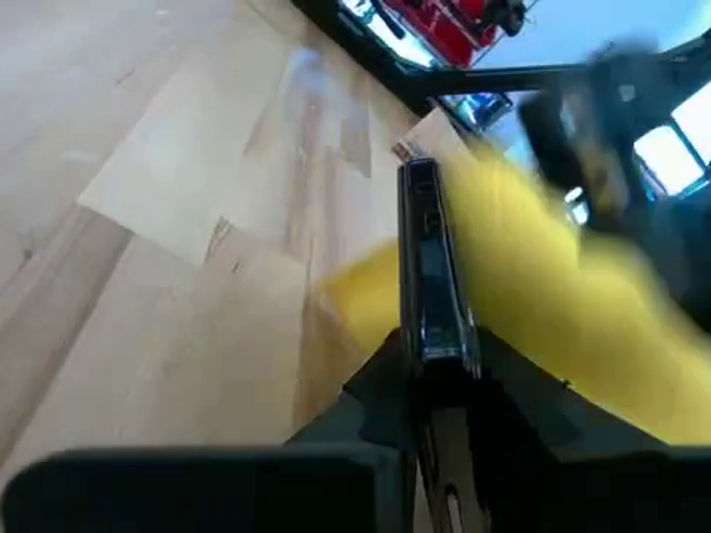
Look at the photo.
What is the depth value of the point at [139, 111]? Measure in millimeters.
Around 213 millimeters.
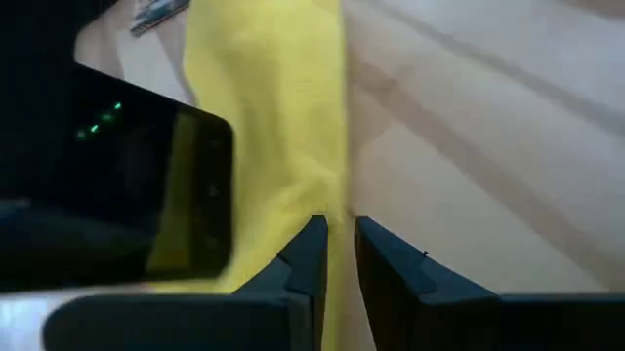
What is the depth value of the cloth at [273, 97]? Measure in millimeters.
Around 165 millimeters.
